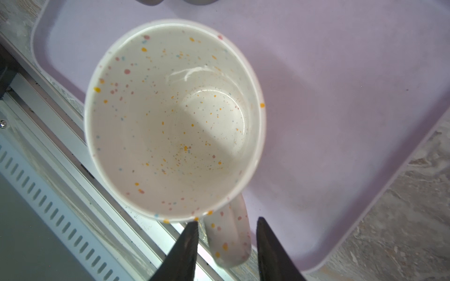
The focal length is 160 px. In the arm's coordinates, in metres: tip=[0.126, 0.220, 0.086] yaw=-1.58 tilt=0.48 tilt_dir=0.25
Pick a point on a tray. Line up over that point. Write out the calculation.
Tray: pixel (350, 61)
Spot straight below the gripper: (224, 227)
Error right in the image ≈ 0.111 m
Error up in the image ≈ 0.116 m
Image right, in the arm's axes = (cos(yaw), sin(yaw)) = (cos(-1.58), sin(-1.58)) = (-0.009, -1.000)
Image up, in the arm's axes = (-sin(yaw), cos(yaw)) = (1.000, -0.009)
Move = error right · image right + error up · image up = 0.111 · (-0.009, -1.000) + 0.116 · (1.000, -0.009) = (0.115, -0.112) m
Target = tip + move = (0.126, 0.220) + (0.115, -0.112) = (0.241, 0.108) m
Length of the move = √(0.115² + (-0.112)²) = 0.161 m
Lined up already (within 0.02 m)? 0.161 ≥ 0.02, so no
